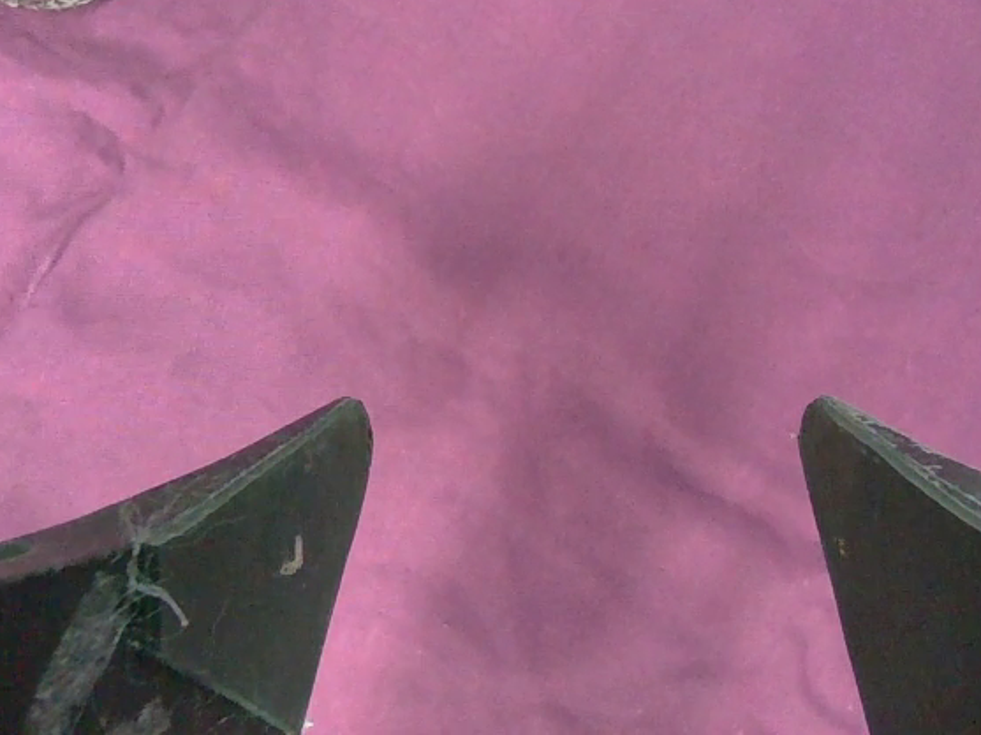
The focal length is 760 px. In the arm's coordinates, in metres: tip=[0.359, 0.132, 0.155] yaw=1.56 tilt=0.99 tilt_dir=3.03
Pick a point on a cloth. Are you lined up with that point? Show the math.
Cloth: at (589, 170)
Spot straight below the gripper: (531, 407)
Gap right in the image ~ 0.022 m
Gap up in the image ~ 0.093 m
Image right, in the arm's axes = (cos(yaw), sin(yaw)) = (cos(1.56), sin(1.56)) = (0.011, 1.000)
Image up, in the arm's axes = (-sin(yaw), cos(yaw)) = (-1.000, 0.011)
Move = gap right * image right + gap up * image up = 0.022 * (0.011, 1.000) + 0.093 * (-1.000, 0.011) = (-0.093, 0.023) m
Goal = tip + move = (0.359, 0.132) + (-0.093, 0.023) = (0.266, 0.155) m
Length of the move = sqrt((-0.093)**2 + 0.023**2) = 0.096 m
Lined up (within 0.02 m)? 0.096 >= 0.02, so no
